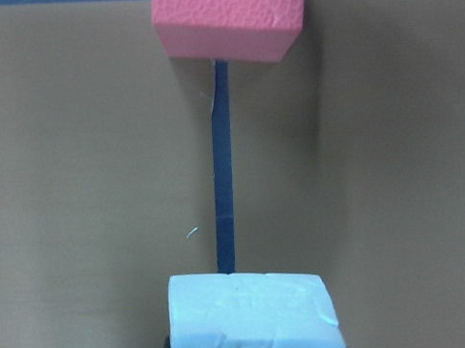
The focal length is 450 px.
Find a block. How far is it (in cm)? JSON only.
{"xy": [213, 12], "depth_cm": 17.3}
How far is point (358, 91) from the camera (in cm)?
23.7
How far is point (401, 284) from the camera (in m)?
0.25
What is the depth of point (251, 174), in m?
0.24
